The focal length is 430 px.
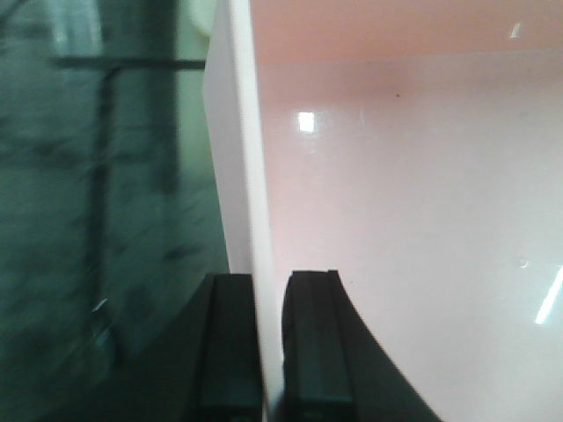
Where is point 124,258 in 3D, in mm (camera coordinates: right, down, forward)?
(-116, 53, 344)

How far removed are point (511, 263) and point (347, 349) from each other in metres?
0.185

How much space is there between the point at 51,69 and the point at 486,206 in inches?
16.58

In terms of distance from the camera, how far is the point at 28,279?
0.323m

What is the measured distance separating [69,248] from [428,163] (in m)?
0.273

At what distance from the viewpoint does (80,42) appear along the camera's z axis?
472 mm

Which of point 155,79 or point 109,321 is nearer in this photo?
point 109,321

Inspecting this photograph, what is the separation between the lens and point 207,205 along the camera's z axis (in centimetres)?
38.5

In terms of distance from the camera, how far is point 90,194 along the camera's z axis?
14.59 inches

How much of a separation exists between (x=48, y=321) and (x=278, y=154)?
0.723 ft

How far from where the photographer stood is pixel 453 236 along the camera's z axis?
0.726 ft

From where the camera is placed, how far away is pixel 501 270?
8.88 inches

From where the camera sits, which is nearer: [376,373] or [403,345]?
[376,373]

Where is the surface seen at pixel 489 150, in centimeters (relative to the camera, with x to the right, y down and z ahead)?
(11.5, -2.2, 22.9)

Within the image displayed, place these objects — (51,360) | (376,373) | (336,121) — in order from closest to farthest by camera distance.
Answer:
(376,373) < (336,121) < (51,360)

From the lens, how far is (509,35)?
0.719ft

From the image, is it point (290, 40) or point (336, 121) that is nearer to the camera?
point (290, 40)

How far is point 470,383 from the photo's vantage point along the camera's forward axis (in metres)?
0.217

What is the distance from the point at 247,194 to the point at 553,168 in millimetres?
206

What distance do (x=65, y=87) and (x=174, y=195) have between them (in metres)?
0.167

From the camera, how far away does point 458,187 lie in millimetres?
224

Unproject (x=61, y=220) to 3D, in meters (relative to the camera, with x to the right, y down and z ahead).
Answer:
(-0.170, 0.023, 0.353)

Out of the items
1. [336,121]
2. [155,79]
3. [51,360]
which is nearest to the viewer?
[336,121]
